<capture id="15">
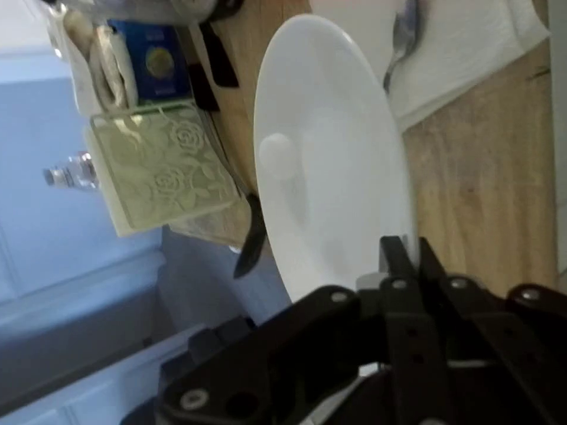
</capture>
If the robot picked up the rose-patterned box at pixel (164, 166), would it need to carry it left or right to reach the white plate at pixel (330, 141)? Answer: Right.
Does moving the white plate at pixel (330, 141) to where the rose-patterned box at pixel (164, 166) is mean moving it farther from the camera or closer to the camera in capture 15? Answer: Farther.
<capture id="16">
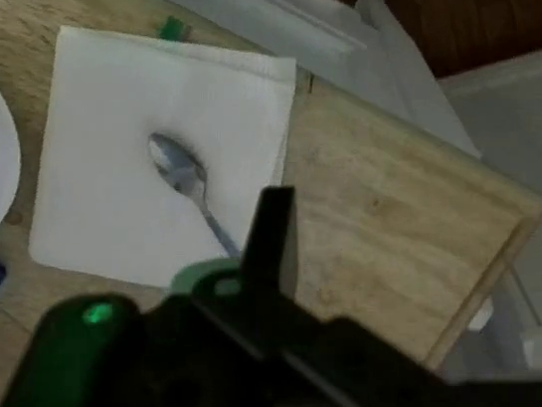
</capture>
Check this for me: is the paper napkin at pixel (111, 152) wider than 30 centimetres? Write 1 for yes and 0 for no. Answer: 0
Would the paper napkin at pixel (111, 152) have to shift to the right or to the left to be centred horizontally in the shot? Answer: Right.
